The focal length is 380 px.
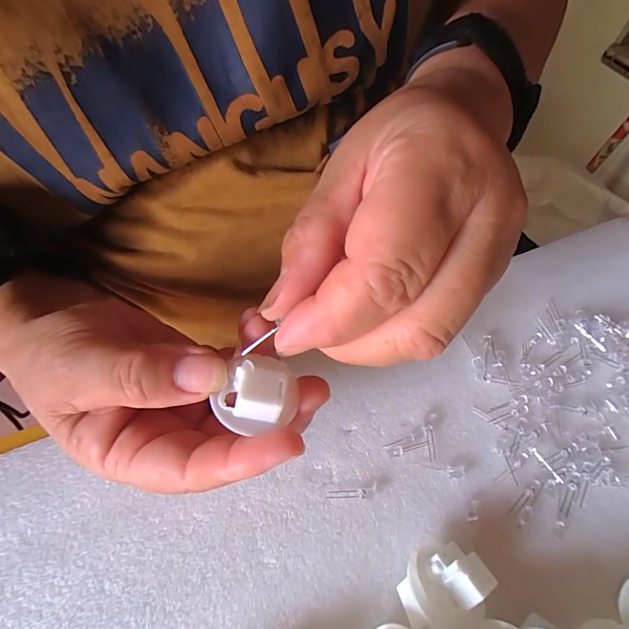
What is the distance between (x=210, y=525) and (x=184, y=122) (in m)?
0.194

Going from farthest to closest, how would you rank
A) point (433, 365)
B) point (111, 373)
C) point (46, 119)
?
point (433, 365) > point (46, 119) > point (111, 373)

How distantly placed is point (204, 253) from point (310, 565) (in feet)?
0.564

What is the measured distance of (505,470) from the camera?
7.82 inches

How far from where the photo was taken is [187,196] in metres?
0.215

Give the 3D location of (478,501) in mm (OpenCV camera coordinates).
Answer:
(84, 95, 193)

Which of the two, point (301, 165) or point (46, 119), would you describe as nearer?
point (46, 119)

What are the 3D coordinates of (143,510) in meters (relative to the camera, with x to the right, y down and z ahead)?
(-0.086, 0.099, 0.191)

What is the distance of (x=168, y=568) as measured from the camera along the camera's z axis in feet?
0.586

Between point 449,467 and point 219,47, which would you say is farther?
point 449,467

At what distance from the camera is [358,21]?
6.74 inches

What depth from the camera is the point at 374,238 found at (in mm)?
94

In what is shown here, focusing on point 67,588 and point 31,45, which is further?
point 67,588

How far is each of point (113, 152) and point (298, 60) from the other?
0.095 m

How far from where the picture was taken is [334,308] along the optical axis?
10.0cm

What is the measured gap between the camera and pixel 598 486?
19.4cm

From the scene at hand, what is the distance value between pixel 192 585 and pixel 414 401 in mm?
144

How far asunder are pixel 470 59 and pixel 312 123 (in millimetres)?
86

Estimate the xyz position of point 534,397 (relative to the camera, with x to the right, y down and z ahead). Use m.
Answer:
(0.126, 0.048, 0.216)

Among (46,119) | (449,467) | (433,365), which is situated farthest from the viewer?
(433,365)

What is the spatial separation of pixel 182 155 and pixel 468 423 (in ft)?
0.677

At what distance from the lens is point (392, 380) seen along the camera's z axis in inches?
8.86

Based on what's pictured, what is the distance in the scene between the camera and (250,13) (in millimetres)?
157
